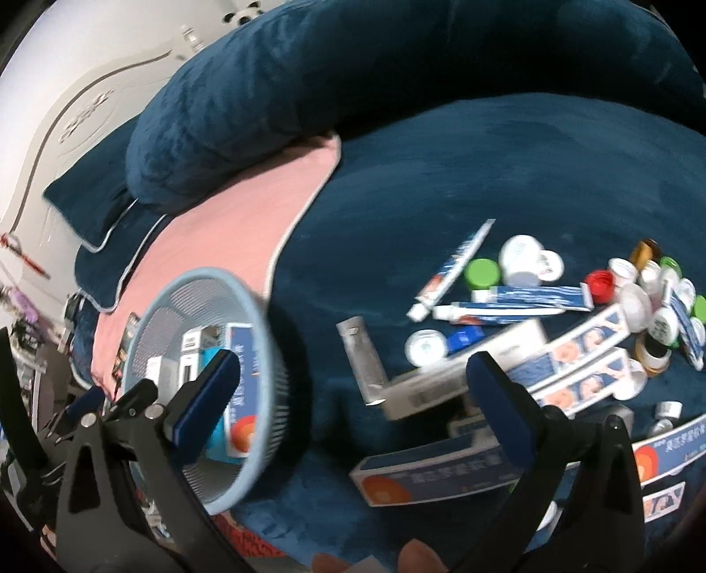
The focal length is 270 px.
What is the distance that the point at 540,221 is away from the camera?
0.221 meters

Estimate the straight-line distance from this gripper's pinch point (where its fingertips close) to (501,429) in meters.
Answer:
0.078

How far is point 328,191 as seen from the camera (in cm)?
37.7

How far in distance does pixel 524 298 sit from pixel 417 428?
5.16 inches

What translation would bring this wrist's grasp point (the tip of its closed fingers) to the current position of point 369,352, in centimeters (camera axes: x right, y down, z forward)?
(1.6, 2.1, 8.7)

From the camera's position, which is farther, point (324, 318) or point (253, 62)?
point (253, 62)

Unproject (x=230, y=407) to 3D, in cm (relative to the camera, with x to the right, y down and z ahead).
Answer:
(-10.5, 11.2, 20.7)

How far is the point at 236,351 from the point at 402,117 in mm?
442

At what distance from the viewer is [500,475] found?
0.348 feet

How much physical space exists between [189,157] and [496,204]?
1.798 ft

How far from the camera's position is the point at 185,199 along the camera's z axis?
54.5cm

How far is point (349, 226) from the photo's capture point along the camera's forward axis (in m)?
0.320

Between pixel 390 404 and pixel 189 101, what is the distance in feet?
2.063

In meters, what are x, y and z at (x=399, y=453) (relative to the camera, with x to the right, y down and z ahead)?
(0.036, 0.123, 0.164)

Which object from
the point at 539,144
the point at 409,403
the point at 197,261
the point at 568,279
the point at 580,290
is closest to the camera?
the point at 409,403

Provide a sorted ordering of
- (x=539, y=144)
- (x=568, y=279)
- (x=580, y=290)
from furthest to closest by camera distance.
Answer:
(x=539, y=144) > (x=568, y=279) > (x=580, y=290)

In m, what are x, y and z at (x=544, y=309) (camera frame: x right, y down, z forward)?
(0.141, 0.020, 0.157)

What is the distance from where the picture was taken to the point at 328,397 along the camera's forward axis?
0.228 meters

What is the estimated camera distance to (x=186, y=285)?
0.914ft

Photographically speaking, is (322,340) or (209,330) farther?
(209,330)

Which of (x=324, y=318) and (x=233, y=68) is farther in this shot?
(x=233, y=68)

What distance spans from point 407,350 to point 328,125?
0.406 meters

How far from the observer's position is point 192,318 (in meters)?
0.315

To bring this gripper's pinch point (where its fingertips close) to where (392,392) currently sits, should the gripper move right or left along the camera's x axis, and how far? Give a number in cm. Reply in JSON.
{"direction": "right", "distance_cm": 2.4}

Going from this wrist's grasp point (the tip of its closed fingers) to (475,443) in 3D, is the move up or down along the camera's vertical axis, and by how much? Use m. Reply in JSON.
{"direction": "down", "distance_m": 0.058}

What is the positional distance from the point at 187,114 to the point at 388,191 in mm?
450

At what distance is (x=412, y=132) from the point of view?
375 mm
